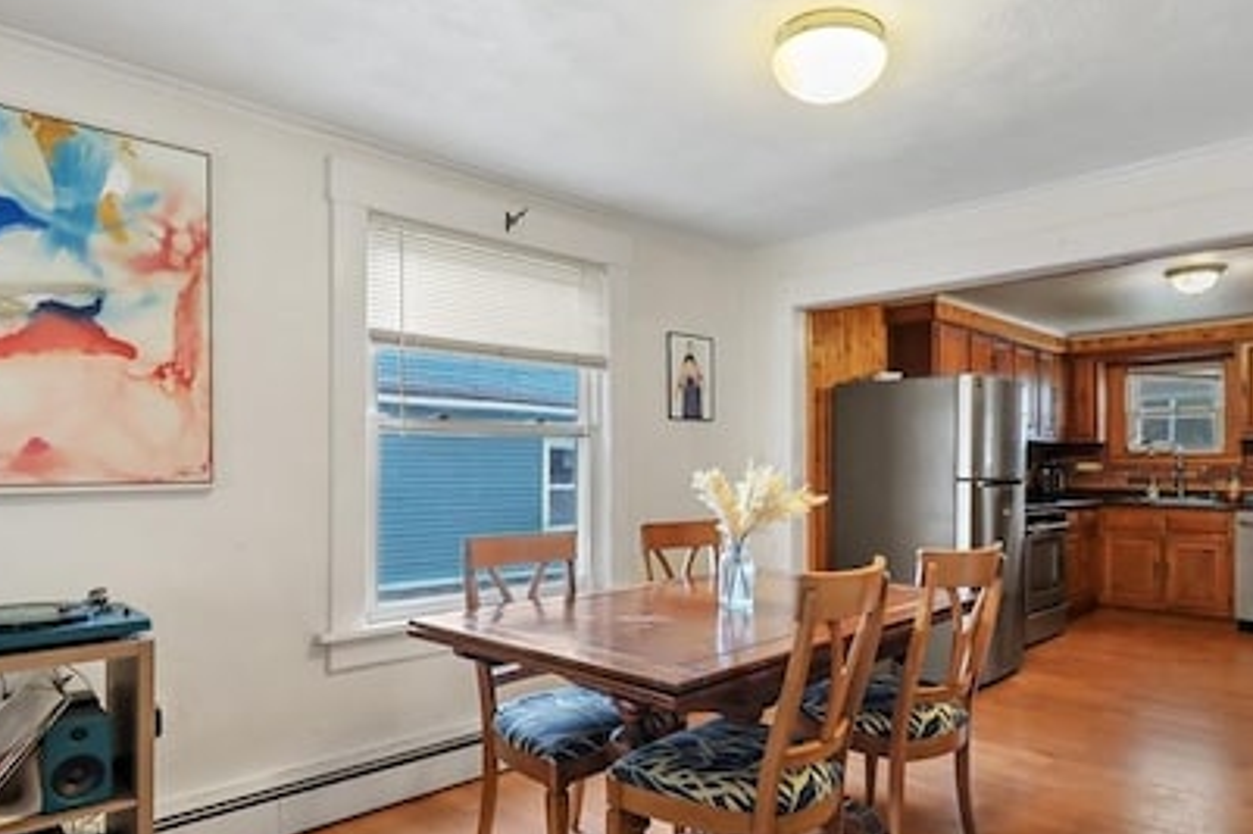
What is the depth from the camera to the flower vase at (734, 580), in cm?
252.3
